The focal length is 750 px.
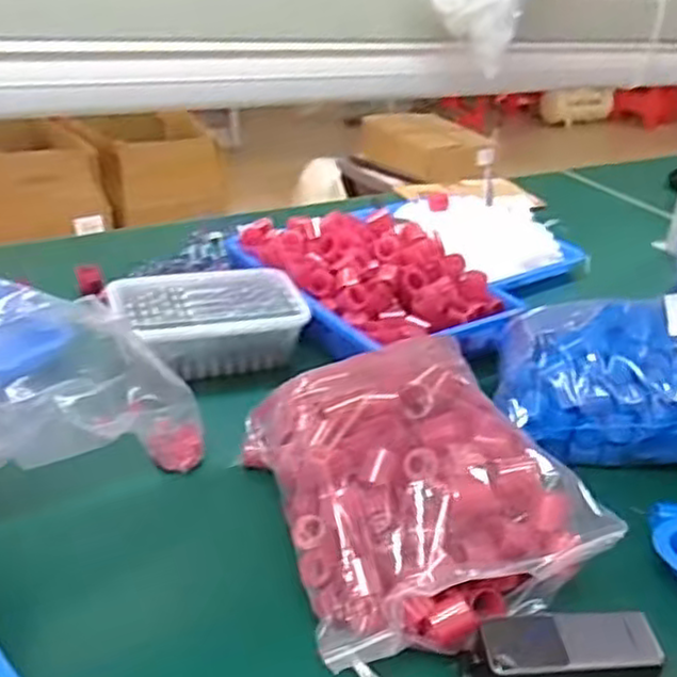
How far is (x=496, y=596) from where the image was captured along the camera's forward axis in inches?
22.07

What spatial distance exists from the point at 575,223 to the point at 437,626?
1.316m

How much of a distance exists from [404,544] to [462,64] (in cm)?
33.5

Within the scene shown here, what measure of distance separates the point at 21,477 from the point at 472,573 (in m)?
0.455

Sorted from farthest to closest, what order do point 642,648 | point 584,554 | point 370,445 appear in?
point 370,445, point 584,554, point 642,648

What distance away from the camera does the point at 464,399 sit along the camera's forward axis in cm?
65.7

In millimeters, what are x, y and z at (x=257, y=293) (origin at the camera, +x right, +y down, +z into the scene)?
(-95, -50, 950)

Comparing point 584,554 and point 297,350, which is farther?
point 297,350

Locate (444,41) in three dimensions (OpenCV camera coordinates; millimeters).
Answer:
(71, -188, 519)

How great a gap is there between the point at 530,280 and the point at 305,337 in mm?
506

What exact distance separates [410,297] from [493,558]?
1.587 feet

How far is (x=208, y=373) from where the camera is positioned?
90.7 centimetres

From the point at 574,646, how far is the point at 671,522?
218 mm

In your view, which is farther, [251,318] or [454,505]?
[251,318]

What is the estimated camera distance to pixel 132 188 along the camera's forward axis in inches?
107.91

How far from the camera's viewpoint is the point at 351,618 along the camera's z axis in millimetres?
532

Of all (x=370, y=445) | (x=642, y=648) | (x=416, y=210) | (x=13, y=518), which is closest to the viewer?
(x=642, y=648)

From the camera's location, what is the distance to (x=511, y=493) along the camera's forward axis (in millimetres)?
583

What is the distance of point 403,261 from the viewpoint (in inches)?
39.55

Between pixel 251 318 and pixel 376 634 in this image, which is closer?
pixel 376 634

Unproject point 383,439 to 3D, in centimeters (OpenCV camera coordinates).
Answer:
(3.8, 8.4, 61.5)

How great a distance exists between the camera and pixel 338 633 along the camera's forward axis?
533 mm

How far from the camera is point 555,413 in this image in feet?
2.504
